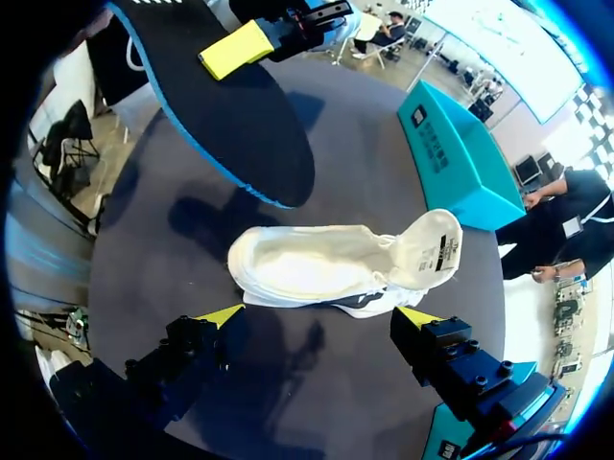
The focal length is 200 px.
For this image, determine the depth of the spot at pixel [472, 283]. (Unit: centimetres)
36.2 cm
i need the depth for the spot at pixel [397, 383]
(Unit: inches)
9.8 in
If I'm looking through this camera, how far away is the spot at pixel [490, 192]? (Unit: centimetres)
26.3 cm
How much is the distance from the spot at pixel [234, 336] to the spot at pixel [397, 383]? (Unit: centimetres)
30.6 cm
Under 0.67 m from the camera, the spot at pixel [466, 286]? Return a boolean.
true
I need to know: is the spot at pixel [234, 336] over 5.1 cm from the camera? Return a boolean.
true
